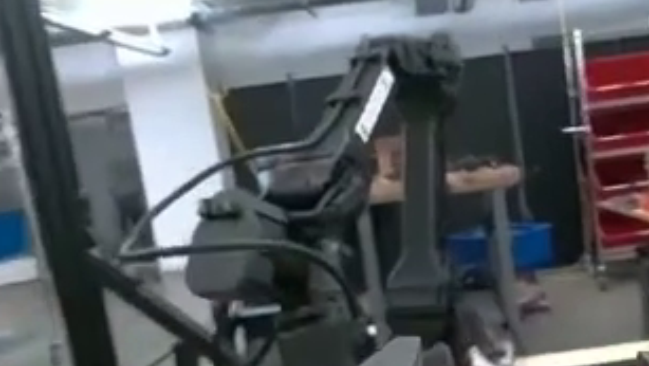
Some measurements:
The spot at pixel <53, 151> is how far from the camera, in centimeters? 73 centimeters.
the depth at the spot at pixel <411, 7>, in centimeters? 492 centimeters.
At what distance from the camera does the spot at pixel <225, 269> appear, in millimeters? 475 millimeters.
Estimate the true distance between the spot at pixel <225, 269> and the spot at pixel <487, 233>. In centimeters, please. 276 centimeters.
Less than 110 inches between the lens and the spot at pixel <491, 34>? Nope.
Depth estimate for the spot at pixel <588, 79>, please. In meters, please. 3.82 meters.
